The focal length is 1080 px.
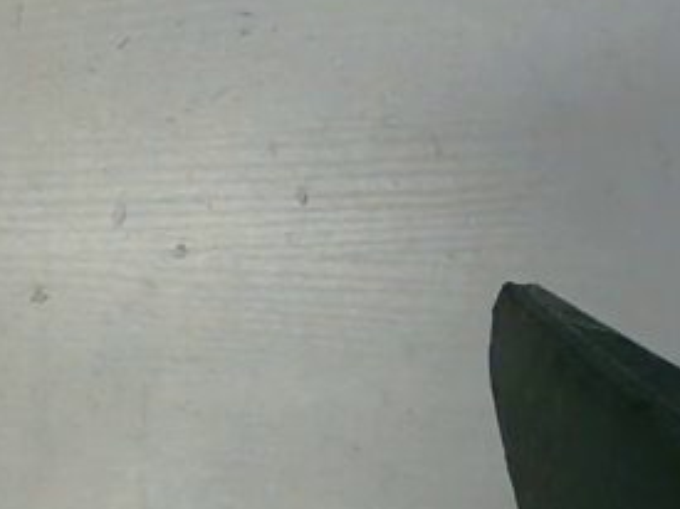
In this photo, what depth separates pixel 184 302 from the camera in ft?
0.984

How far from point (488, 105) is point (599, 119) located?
0.029 m

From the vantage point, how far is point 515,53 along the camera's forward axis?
0.967 ft

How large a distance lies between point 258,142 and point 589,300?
0.323 ft

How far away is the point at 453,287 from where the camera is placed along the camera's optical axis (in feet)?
0.955

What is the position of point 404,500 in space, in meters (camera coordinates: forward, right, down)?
(0.288, 0.016, 0.063)

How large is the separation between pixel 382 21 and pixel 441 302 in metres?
0.080

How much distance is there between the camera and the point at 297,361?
11.59 inches

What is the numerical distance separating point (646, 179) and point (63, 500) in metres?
0.180

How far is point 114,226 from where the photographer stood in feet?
0.999

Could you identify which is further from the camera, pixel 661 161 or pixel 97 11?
pixel 97 11

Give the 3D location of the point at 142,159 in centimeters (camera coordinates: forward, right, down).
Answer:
(30.5, -5.7, -2.8)

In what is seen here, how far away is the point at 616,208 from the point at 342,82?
8.1 centimetres

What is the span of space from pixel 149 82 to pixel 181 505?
11.9 cm

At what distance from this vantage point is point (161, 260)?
302mm

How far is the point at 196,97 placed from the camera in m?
0.305

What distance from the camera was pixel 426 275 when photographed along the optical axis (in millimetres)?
292

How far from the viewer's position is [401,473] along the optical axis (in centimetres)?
28.8

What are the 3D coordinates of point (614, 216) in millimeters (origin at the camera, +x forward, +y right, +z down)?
(288, 71, -10)
